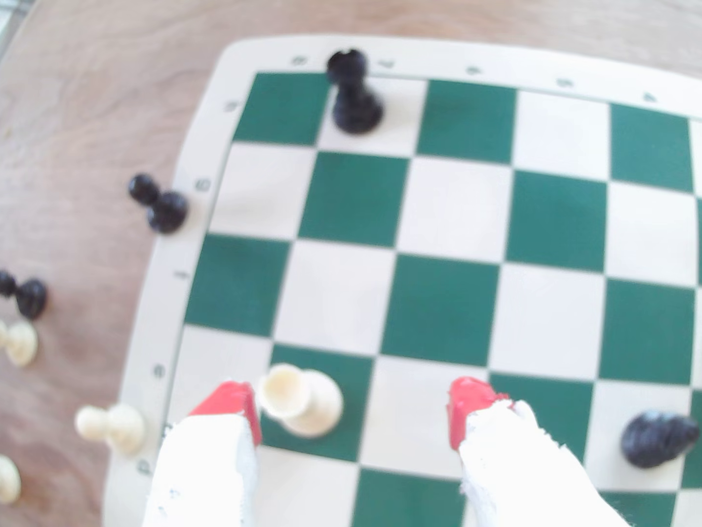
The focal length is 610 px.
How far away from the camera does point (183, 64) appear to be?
26.2cm

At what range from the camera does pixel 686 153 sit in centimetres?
20.5

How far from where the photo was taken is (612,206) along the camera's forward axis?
20.2cm

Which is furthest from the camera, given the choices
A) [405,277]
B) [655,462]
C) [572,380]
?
[405,277]

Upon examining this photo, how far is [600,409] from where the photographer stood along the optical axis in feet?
0.588

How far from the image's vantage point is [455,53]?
0.237 metres

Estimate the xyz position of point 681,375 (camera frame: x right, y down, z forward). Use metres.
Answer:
(0.113, 0.038, 0.177)

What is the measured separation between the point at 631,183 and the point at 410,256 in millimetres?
89

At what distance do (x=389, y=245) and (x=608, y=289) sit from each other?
0.079 m

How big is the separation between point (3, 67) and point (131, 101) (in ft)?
0.459

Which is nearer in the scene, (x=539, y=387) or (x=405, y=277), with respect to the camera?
(x=539, y=387)

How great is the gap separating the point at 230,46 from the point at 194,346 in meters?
0.140

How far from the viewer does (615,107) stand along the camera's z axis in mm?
216

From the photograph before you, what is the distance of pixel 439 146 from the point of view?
0.729ft

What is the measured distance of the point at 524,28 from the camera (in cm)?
23.6

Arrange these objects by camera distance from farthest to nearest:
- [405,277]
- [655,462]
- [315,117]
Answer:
[315,117]
[405,277]
[655,462]

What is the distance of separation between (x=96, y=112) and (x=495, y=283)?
8.03 inches

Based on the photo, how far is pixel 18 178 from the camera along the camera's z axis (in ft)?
0.854

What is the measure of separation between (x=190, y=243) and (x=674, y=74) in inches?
8.51

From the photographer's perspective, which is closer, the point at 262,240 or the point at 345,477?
the point at 345,477

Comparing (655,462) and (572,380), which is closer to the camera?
(655,462)

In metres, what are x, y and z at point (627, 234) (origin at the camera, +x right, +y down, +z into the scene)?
(0.099, -0.011, 0.198)

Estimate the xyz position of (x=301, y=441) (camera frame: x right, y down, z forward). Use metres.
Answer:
(-0.017, 0.059, 0.193)
